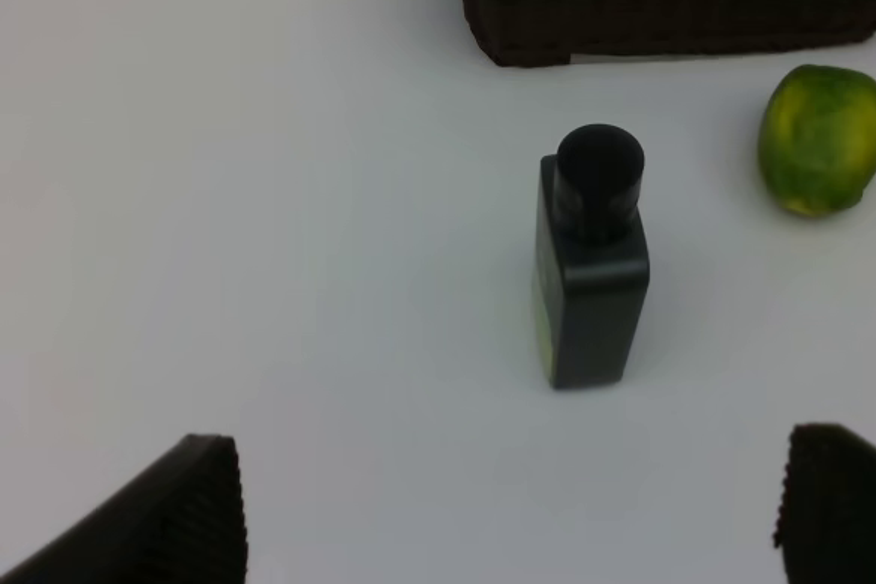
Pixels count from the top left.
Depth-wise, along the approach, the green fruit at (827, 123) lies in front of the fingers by 13 inches.
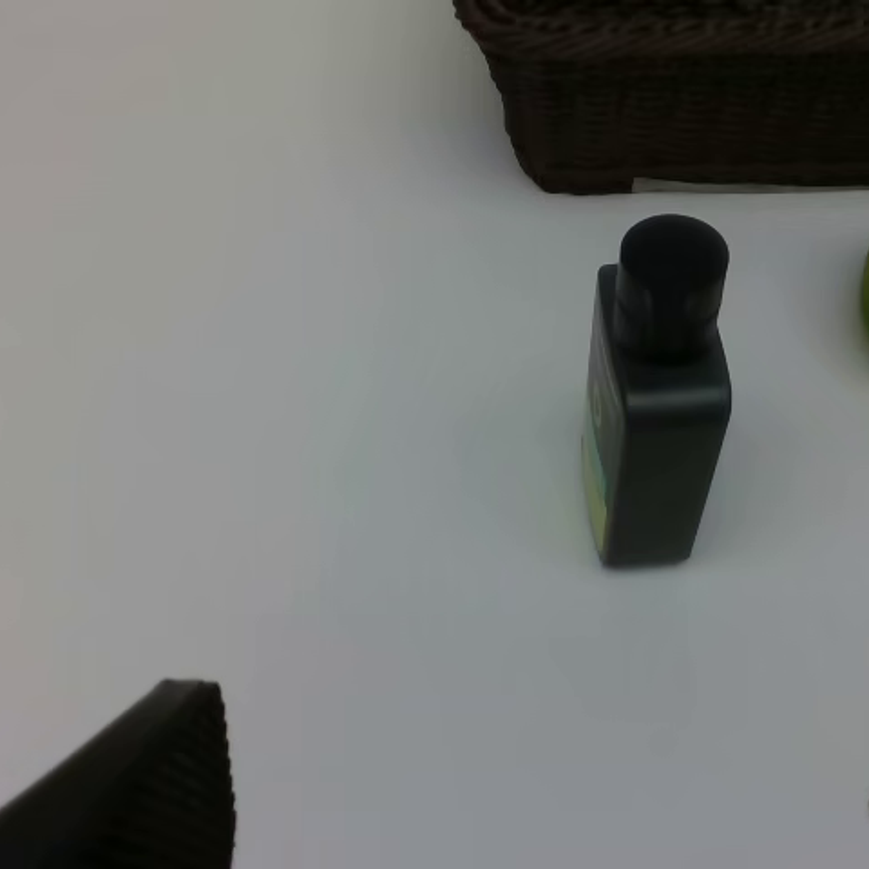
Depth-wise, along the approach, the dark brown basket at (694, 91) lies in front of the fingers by 15 inches.
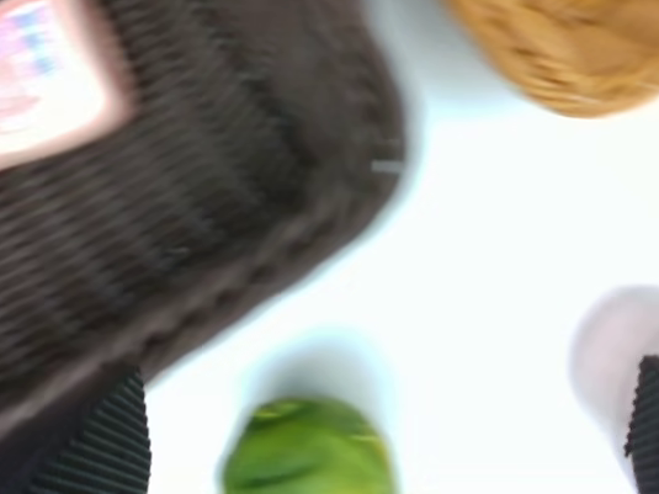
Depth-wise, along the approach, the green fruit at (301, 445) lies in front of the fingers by 3 inches.
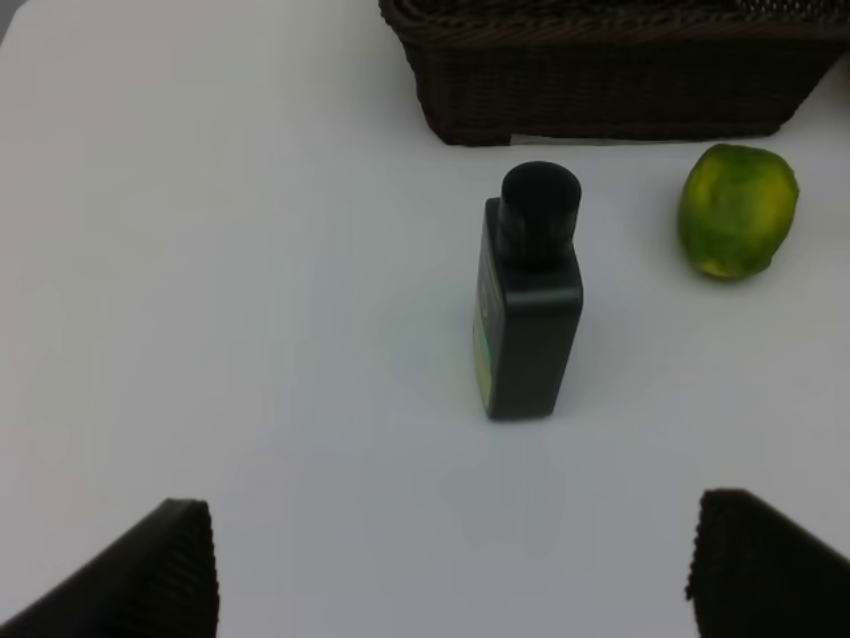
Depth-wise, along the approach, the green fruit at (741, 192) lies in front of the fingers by 13 inches.
